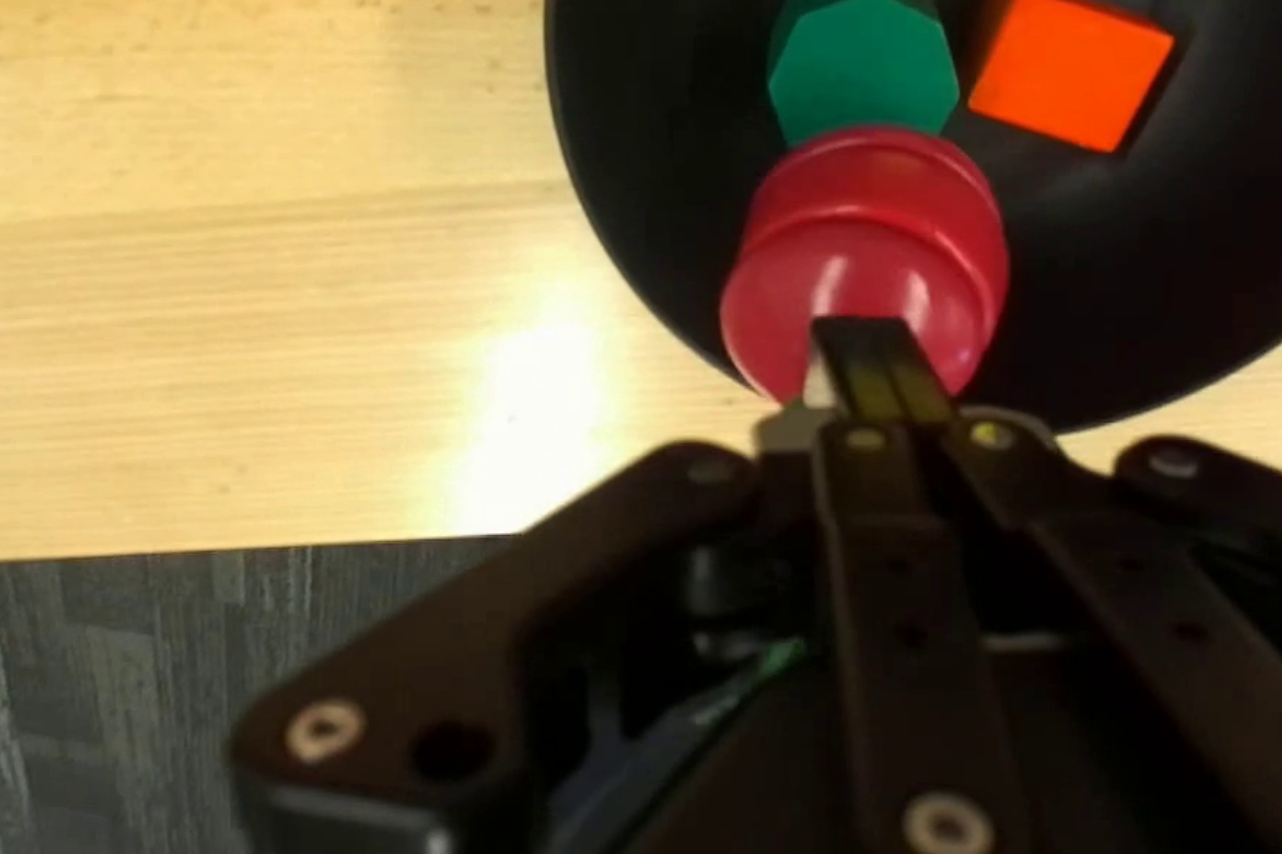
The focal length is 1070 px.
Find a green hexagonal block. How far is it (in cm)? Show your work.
Position in the image: (861, 64)
Edge pixels: (769, 55), (948, 42)
Span in the image = sqrt((948 - 769)^2 + (55 - 42)^2) = 179 px
Real span: about 3.6 cm
Distance = focal length * real span / span in the image = 1070 * 3.6 / 179 = 21.5 cm
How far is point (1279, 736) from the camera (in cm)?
7.3
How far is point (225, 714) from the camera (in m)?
1.802
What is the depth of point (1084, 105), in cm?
23.9
